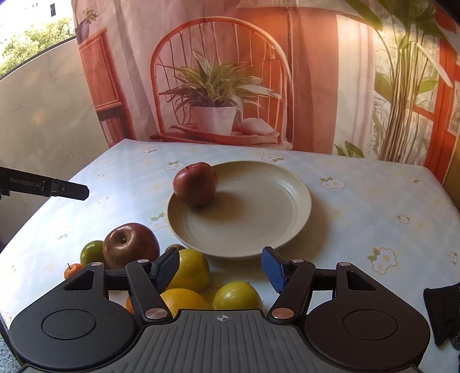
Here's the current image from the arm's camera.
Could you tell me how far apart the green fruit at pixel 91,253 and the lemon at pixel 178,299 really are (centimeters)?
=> 13.9 cm
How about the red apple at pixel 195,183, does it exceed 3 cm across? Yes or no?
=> yes
